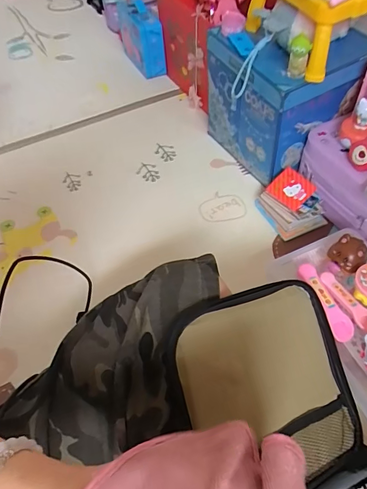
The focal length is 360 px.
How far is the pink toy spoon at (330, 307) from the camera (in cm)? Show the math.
Opposite edges: (304, 263), (349, 341)
Real size across the view ~ 12.7 cm
Apparent size = sqrt((349 - 304)**2 + (341 - 263)**2) = 90 px
Distance = focal length * real size / apparent size = 360 * 12.7 / 90 = 50.8 cm
